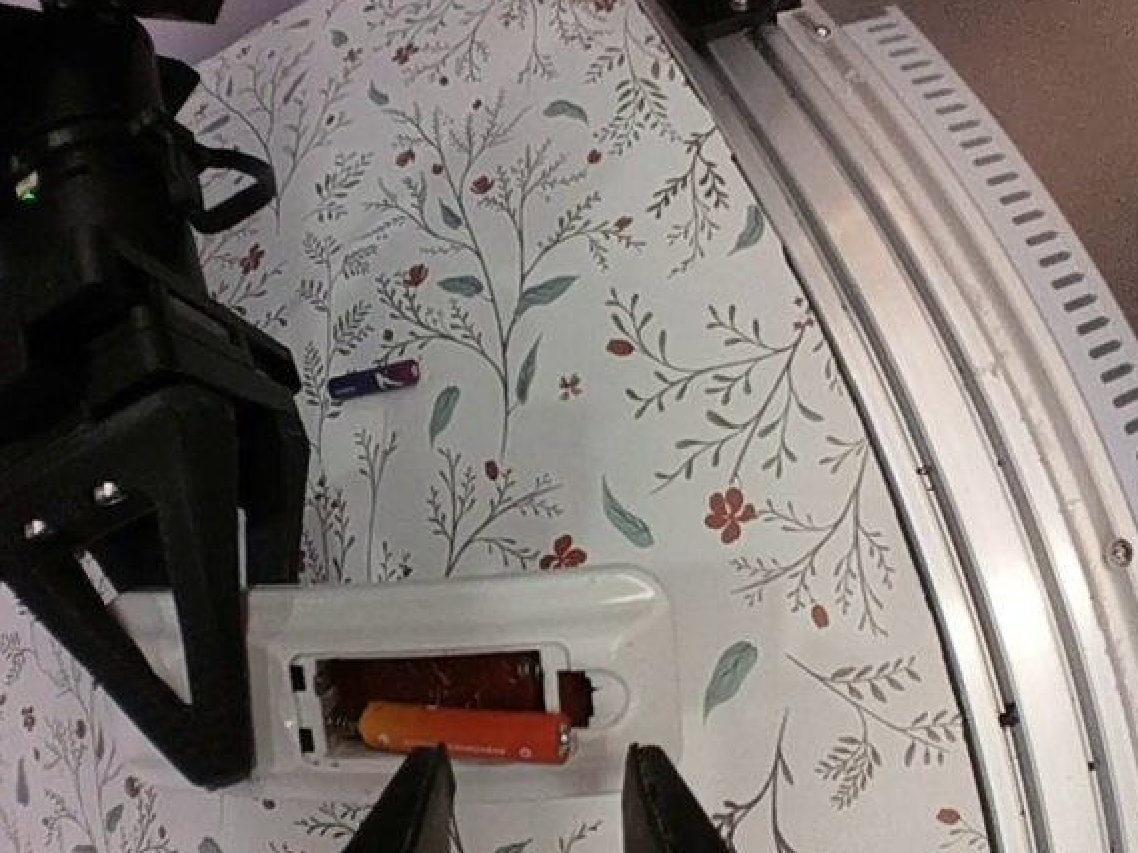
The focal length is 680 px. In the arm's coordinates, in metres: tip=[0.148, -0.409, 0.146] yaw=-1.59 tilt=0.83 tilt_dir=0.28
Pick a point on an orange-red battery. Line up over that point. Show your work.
Orange-red battery: pixel (401, 727)
Spot straight below the gripper: (587, 755)
Error right in the picture ≈ -0.035 m
Error up in the picture ≈ 0.004 m
Picture right, in the arm's axes = (cos(yaw), sin(yaw)) = (cos(-1.59), sin(-1.59)) = (-0.019, -1.000)
Picture up, in the arm's axes = (-sin(yaw), cos(yaw)) = (1.000, -0.019)
Move = error right × picture right + error up × picture up = -0.035 × (-0.019, -1.000) + 0.004 × (1.000, -0.019) = (0.005, 0.035) m
Goal = tip + move = (0.148, -0.409) + (0.005, 0.035) = (0.153, -0.374) m
Distance to move = √(0.005² + 0.035²) = 0.035 m
Lined up before the move (within 0.02 m)? 0.035 ≥ 0.02, so no
